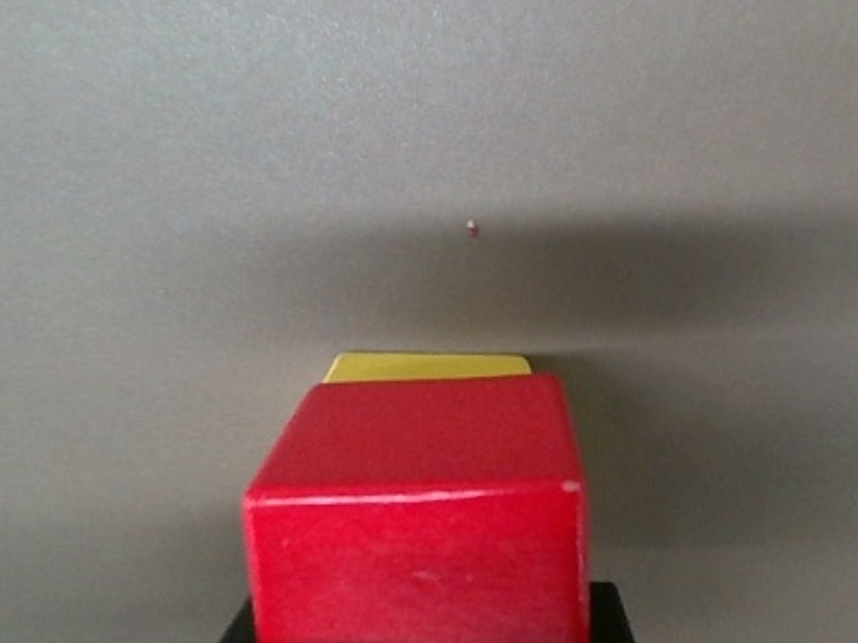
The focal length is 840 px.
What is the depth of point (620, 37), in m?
0.201
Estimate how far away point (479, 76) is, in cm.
20.1
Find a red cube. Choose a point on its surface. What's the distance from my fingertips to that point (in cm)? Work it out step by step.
Where the fingertips would meet: pixel (437, 623), depth ≈ 16.4 cm
Red cube: pixel (412, 512), depth ≈ 11.8 cm
Ahead = object depth − fingertip depth = 11.8 − 16.4 = -4.6 cm
Right of the fingertips ≈ 0.0 cm
Down from the fingertips ≈ -3.3 cm
Total distance = √(ahead² + right² + down²) = √((-4.6)² + 0.0² + (-3.3)²) = 5.7 cm
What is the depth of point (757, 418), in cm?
22.0
